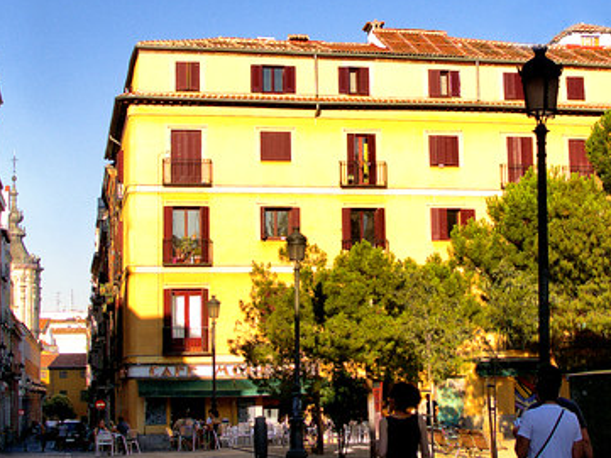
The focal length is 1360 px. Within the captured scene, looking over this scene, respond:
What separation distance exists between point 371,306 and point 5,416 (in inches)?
1741

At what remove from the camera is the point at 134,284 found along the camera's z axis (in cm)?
5059

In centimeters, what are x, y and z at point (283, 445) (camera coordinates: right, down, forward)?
(-60, 630, 4022)

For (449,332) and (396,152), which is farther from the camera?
(396,152)

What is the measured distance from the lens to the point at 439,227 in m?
52.8

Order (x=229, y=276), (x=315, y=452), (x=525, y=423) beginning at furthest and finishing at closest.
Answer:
1. (x=229, y=276)
2. (x=315, y=452)
3. (x=525, y=423)

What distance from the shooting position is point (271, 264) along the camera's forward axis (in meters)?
51.0

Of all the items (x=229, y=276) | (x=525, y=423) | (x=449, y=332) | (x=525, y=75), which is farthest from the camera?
(x=229, y=276)

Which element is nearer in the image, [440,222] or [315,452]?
[315,452]

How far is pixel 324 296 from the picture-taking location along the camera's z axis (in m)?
44.8

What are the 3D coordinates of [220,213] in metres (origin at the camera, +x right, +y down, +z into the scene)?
(-3.13, -0.59, 51.43)

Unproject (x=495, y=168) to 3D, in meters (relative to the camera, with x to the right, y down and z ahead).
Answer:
(7.49, -2.40, 53.15)

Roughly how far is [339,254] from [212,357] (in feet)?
18.9

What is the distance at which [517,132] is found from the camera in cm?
5349

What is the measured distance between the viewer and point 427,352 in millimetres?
40481

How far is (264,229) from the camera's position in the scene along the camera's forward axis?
51.6 metres

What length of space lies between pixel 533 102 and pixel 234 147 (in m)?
39.3

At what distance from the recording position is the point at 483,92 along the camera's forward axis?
54044mm

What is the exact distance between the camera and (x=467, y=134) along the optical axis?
175 feet

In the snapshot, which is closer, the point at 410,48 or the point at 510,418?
the point at 510,418

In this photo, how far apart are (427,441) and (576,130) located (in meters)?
44.4

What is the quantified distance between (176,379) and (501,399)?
11994mm

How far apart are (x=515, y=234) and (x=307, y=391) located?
8.71 metres
